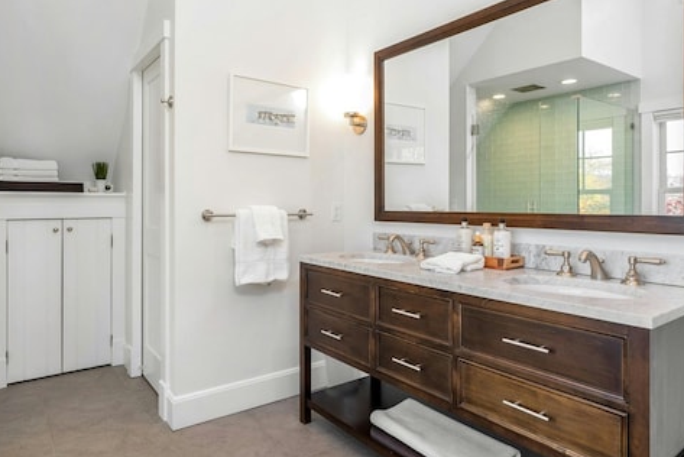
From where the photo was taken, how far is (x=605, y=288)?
167 cm

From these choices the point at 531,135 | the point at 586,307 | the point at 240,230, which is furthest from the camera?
the point at 240,230

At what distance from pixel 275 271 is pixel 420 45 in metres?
1.43

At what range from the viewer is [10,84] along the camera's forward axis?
2623 millimetres

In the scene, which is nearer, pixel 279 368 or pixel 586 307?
pixel 586 307

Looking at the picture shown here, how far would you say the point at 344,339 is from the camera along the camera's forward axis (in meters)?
2.12

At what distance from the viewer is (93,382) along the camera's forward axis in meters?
2.81

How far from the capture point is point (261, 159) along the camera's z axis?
2540 millimetres

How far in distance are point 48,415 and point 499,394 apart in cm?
225

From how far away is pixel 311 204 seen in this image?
9.15 ft

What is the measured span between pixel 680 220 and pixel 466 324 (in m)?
0.78

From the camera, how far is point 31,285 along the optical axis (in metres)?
2.81

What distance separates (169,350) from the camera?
91.4 inches

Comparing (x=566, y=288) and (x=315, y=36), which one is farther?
(x=315, y=36)

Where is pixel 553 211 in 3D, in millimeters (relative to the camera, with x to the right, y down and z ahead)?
(853, -70, 1941)

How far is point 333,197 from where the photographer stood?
290cm

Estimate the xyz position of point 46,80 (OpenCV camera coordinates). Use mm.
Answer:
(-1832, -919, 2699)

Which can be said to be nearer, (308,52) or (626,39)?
(626,39)

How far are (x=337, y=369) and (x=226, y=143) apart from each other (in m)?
1.55

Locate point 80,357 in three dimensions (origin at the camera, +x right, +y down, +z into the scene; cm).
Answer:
(-176, 87, 300)

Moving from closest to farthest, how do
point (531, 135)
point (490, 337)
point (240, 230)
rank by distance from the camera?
point (490, 337), point (531, 135), point (240, 230)

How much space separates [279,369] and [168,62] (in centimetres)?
180

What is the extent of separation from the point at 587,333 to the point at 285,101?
1939mm
